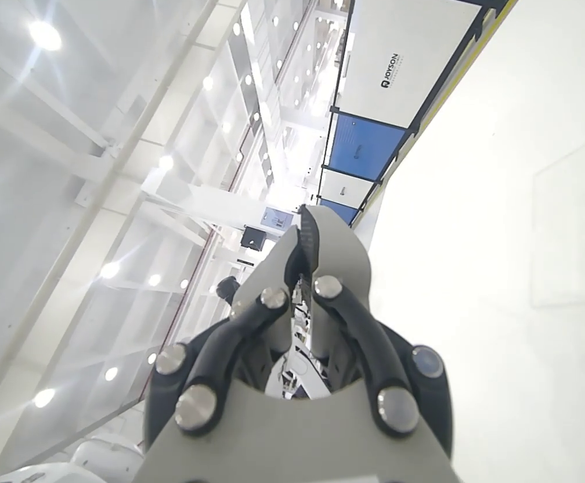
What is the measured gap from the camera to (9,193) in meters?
3.949

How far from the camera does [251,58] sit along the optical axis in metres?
6.740

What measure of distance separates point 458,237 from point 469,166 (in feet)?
0.350

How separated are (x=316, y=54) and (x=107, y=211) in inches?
260.11

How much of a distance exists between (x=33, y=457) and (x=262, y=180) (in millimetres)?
7390

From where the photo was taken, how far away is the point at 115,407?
6.644m

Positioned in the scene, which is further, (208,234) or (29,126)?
(208,234)

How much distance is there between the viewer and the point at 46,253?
15.762 feet

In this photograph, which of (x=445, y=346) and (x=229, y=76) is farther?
(x=229, y=76)

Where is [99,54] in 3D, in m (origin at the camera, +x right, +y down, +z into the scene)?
(-3.092, -3.039, 4.232)

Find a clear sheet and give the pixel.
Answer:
(570, 238)

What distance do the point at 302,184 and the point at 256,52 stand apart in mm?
3688

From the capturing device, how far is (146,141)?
5.376m

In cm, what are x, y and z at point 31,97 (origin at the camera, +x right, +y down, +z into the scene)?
(-361.9, -201.7, 372.3)

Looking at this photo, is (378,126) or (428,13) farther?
(378,126)

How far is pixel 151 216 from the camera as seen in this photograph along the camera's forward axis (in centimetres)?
591.5

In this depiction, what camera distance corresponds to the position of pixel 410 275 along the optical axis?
443 millimetres

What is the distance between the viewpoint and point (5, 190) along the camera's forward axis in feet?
12.737
